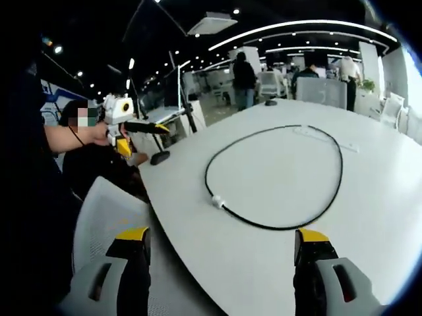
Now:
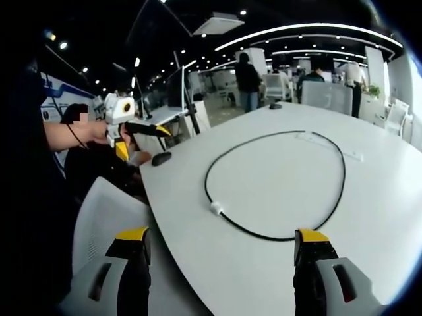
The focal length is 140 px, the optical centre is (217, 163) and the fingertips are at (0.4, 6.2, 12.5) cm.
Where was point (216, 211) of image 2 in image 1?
[217, 204]
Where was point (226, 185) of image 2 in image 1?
[226, 180]
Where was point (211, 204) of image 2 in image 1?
[212, 198]
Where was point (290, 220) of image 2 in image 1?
[289, 212]
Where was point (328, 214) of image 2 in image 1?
[326, 206]
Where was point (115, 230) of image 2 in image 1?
[115, 229]
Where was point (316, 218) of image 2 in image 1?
[314, 210]
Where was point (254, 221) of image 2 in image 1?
[255, 213]
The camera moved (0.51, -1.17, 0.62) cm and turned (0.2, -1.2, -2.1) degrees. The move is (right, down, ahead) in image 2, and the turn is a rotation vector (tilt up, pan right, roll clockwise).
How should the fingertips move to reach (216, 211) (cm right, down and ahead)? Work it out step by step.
Same point in image 1: (217, 204)
Lens distortion: small
With the camera's turn undone = (217, 204) rotated by (-0.2, 1.2, 2.1) degrees = (218, 205)
Shift in y = 205 − 211 = -6 px, too small to triangulate
Depth ≈ 29.6 cm
Right of the camera ≈ -0.3 cm
Down from the camera ≈ 10.4 cm
From the fingertips = (right, down, depth) − fingertips = (-0.3, 10.4, 29.6) − (0.4, 6.2, 12.5) = (-0.7, 4.2, 17.1) cm
Would the fingertips close on that exact spot? no
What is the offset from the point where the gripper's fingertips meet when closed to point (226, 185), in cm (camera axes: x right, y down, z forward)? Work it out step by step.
Same point in image 1: (226, 180)
Lens distortion: small
With the camera's turn undone = (226, 180) rotated by (-0.2, 1.2, 2.1) degrees = (228, 181)
Shift in y = 181 − 185 = -4 px, too small to triangulate
Depth ≈ 37.2 cm
Right of the camera ≈ 2.4 cm
Down from the camera ≈ 6.0 cm
From the fingertips = (right, down, depth) − fingertips = (2.4, 6.0, 37.2) − (0.4, 6.2, 12.5) = (2.0, -0.2, 24.7) cm
Would the fingertips close on that exact spot? no
